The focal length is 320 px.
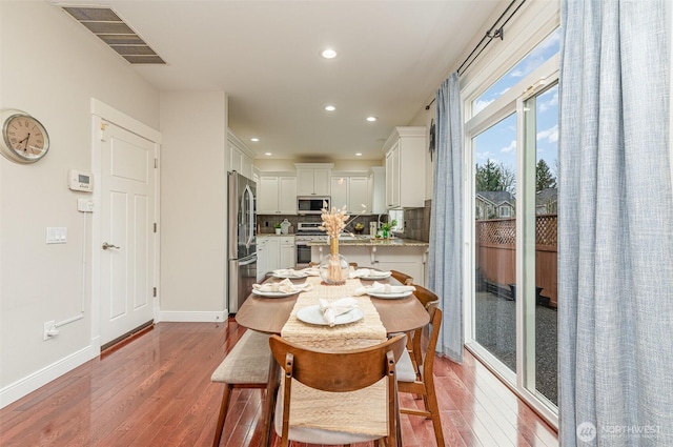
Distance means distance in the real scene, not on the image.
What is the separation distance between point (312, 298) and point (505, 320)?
166 cm

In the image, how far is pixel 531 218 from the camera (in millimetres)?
2070

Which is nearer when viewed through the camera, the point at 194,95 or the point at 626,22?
the point at 626,22

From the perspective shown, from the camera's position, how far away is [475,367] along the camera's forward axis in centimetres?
261

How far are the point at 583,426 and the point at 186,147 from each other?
4105 millimetres

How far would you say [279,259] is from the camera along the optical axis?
260 inches

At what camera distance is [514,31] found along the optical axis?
6.79 ft

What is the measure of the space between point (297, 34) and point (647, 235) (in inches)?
102

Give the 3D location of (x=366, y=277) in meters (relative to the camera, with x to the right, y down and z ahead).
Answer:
(0.20, 0.36, 2.16)

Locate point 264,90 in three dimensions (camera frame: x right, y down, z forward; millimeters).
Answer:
(-836, -1538, 3768)

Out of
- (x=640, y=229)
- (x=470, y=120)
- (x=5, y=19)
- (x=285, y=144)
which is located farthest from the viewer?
(x=285, y=144)

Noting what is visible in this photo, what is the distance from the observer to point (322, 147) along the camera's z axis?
661cm

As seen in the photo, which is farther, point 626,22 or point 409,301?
point 409,301

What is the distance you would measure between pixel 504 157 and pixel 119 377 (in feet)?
10.9

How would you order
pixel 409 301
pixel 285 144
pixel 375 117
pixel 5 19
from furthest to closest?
pixel 285 144 → pixel 375 117 → pixel 5 19 → pixel 409 301

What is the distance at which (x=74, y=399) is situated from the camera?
211 cm

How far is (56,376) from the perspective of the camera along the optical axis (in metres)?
2.38

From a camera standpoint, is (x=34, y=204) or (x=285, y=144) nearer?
(x=34, y=204)

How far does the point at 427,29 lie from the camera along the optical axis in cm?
256

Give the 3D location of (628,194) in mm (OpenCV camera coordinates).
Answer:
(1018, -103, 1132)

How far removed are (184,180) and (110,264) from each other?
1215mm

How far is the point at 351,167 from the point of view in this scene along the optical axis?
7641mm

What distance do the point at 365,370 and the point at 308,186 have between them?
20.4 feet
